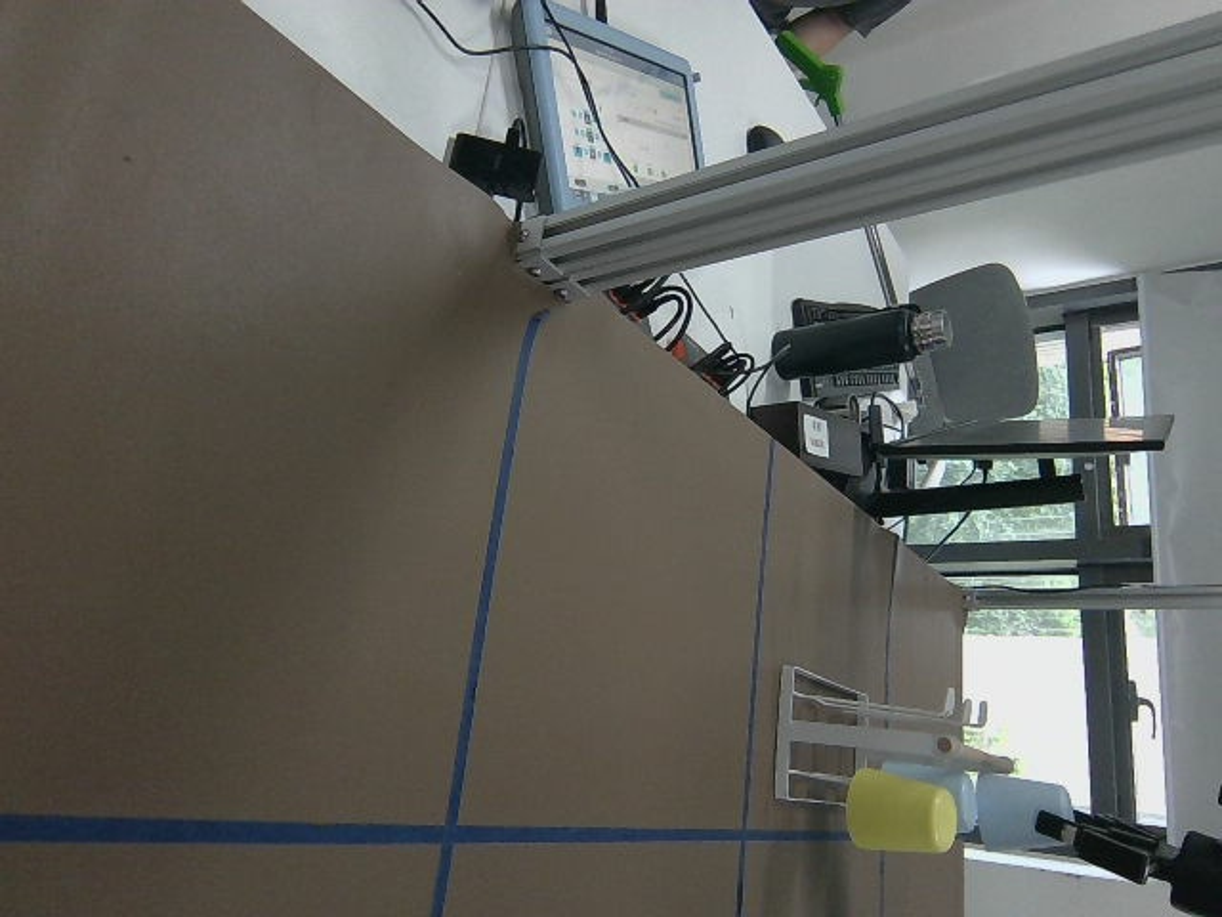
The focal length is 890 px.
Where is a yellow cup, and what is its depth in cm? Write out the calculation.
Location: (898, 812)
Edge pixels: (846, 806), (954, 817)
Size in pixels = sqrt((954 - 846)**2 + (817 - 806)**2) = 109 px
True size ~ 9.7 cm
Depth = focal length * true size / size in pixels = 890 * 9.7 / 109 = 79.2 cm
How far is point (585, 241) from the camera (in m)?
0.585
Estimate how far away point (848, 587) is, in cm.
111.0
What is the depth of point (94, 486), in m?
0.378
